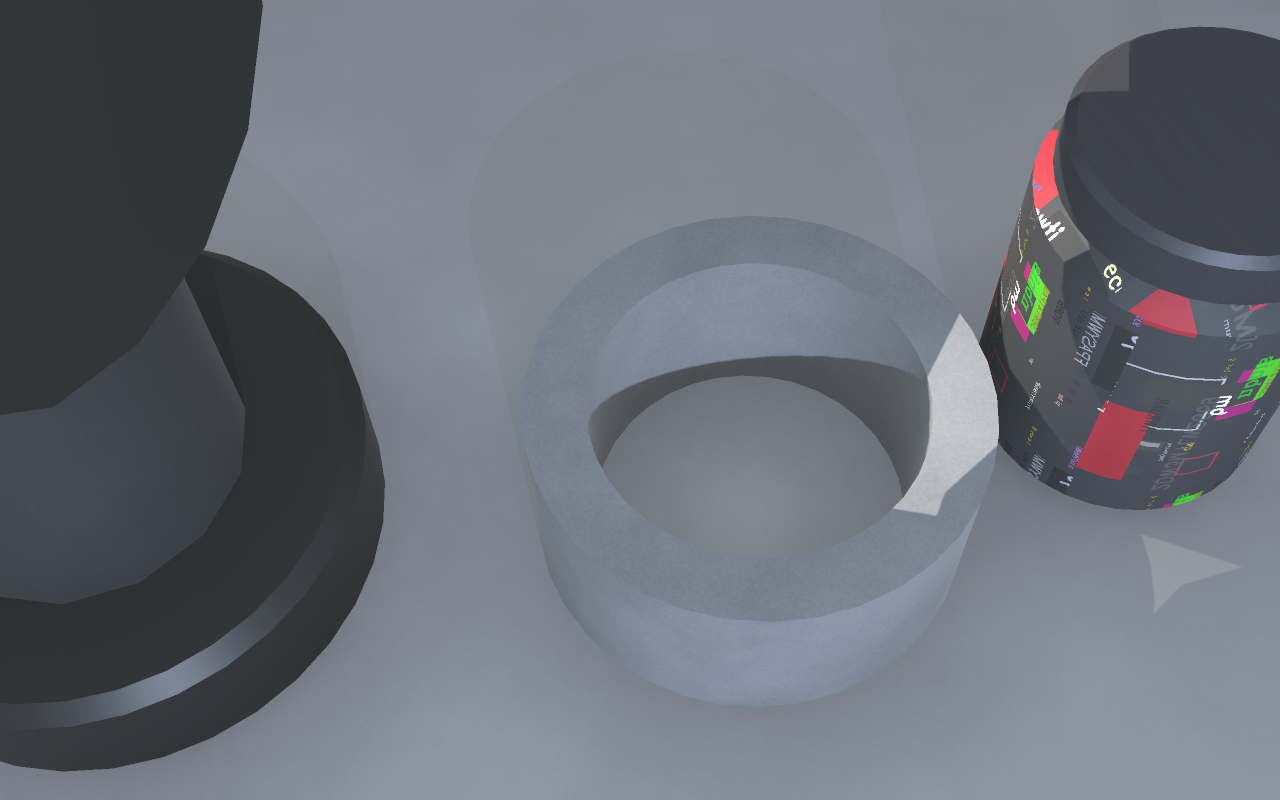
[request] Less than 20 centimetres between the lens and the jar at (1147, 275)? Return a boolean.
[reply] False
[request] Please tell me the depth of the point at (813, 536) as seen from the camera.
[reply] Approx. 36.1 centimetres
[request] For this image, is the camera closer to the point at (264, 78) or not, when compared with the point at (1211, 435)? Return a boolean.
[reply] False
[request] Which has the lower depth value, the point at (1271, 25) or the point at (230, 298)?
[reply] The point at (230, 298)
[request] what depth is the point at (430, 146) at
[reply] Approx. 43.1 centimetres
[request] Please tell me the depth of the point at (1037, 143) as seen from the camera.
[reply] Approx. 42.6 centimetres
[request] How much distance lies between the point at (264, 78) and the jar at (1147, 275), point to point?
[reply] Approx. 27.3 centimetres
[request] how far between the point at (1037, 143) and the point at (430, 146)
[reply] Approx. 17.5 centimetres
